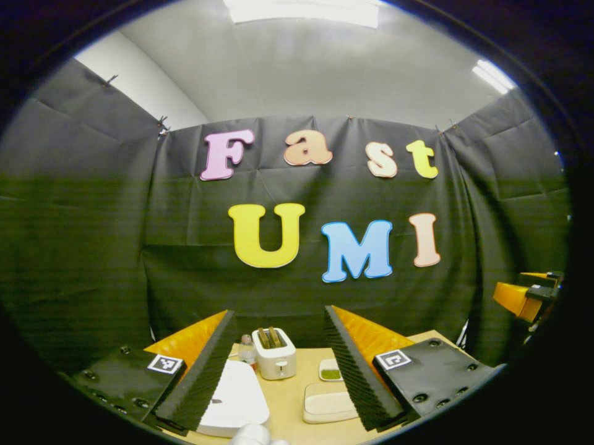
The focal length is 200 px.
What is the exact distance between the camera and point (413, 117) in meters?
2.100

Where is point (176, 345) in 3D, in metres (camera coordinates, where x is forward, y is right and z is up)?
(0.079, -0.069, -0.084)

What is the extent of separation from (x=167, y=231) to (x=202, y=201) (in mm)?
271

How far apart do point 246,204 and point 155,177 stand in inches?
25.09

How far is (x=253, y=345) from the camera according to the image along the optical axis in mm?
579

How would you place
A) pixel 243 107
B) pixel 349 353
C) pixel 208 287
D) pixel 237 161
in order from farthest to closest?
pixel 243 107 > pixel 237 161 > pixel 208 287 > pixel 349 353

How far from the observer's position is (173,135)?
1011 mm

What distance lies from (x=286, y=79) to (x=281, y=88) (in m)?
0.164

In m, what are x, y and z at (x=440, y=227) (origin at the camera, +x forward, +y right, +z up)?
(0.905, 0.814, -0.028)

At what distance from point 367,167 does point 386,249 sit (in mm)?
493

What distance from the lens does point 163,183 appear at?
947 millimetres

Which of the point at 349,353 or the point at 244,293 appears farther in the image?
the point at 244,293

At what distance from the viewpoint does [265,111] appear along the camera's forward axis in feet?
7.558

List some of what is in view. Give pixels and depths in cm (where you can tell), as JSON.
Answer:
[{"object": "divided tray", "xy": [330, 370]}, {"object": "rice dish", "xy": [327, 406]}, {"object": "toaster", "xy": [273, 361], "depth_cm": 50.7}, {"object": "table", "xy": [289, 396]}, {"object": "white rice cooker", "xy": [232, 401]}, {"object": "small bottle", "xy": [247, 350], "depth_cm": 55.2}]

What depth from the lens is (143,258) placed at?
846 mm

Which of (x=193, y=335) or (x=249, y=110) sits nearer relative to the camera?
(x=193, y=335)

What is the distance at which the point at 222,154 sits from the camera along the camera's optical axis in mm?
1010

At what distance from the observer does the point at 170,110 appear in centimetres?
150.8
